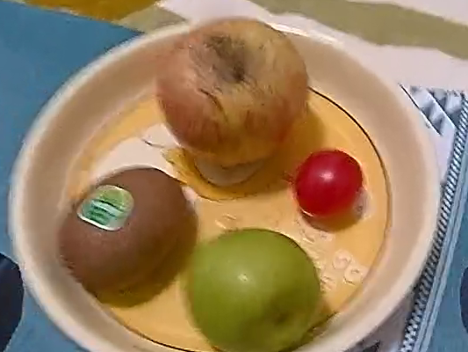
Would shifting the brown kiwi located at <131, 217> to the left, in the camera's view, reduce its clearance from the small red tomato located at <331, 178>?
a) no
b) yes
a)
If the gripper drifted off the brown kiwi located at <131, 217> and ended up over the small red tomato located at <331, 178>, which way did it drift, left or right?
a) right
b) left
a)
Suppose I mirror this picture across its horizontal axis. Would the cream plate located at <111, 83> then appear on the left or right?
a) right
b) left
b)
Should the camera swing left or right to carry the cream plate located at <111, 83> away from the centre of the view?
a) left
b) right
b)
